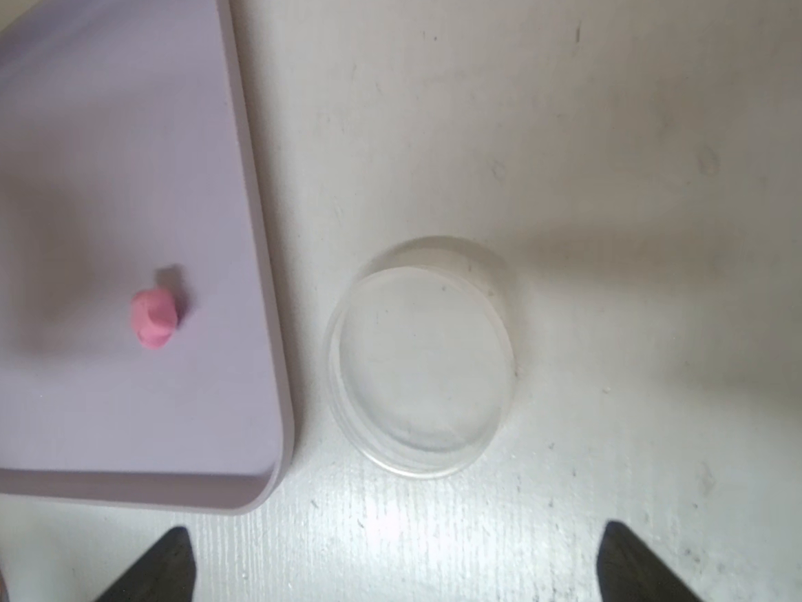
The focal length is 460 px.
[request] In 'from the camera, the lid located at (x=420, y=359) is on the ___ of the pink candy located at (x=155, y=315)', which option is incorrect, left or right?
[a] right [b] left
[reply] [b] left
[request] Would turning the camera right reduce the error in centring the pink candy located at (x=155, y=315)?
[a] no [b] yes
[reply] [a] no
